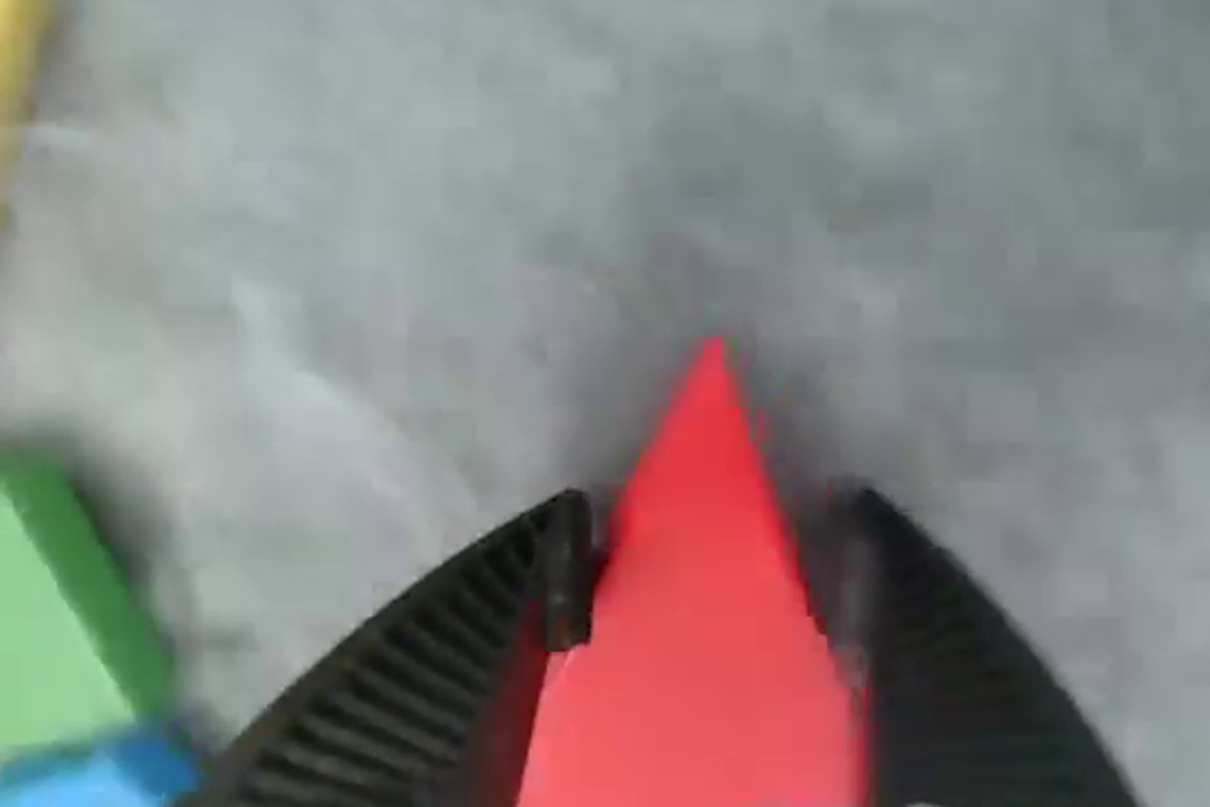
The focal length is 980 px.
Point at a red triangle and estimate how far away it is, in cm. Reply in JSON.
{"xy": [624, 786], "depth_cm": 13.3}
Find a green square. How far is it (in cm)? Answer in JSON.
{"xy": [62, 661], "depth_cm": 12.1}
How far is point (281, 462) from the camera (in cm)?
12.1
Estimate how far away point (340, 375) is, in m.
0.116
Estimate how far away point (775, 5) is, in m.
0.098
